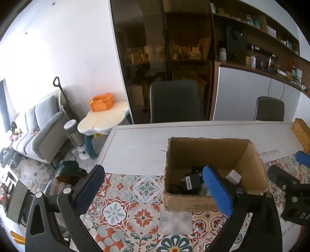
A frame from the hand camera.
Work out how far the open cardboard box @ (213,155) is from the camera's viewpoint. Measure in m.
~0.304 metres.
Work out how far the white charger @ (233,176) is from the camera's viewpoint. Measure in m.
~0.270 metres.
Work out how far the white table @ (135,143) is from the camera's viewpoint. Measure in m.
~0.517 metres.
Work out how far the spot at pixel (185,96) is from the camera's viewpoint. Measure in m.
~0.812 metres.
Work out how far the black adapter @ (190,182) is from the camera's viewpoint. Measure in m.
~0.289 metres.
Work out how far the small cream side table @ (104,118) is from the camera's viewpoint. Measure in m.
~1.230 metres.
